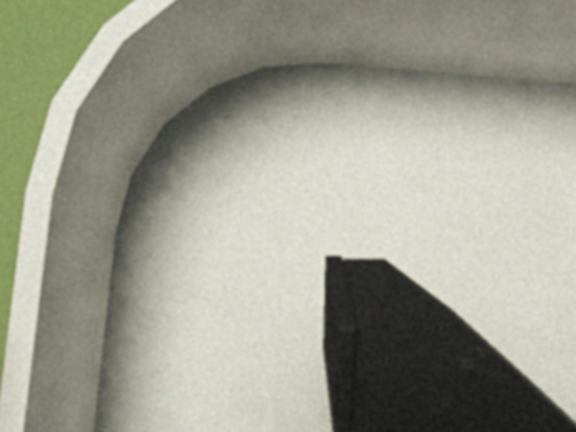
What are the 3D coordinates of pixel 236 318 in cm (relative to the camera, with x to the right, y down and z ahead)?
(-1.1, 2.1, 16.7)

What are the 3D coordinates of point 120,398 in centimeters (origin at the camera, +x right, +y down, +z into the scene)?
(-3.4, 3.7, 16.4)

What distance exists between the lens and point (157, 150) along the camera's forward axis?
17.0 cm

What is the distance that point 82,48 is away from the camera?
176 mm

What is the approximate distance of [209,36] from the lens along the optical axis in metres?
0.143

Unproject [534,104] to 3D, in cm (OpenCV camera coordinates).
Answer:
(5.4, -2.4, 17.5)

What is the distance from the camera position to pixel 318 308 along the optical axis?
0.167 m

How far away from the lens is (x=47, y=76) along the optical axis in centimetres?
17.5

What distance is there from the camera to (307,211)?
0.558 feet

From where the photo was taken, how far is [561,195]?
0.172 m

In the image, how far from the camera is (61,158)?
117 mm

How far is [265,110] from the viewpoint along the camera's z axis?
17.2 cm
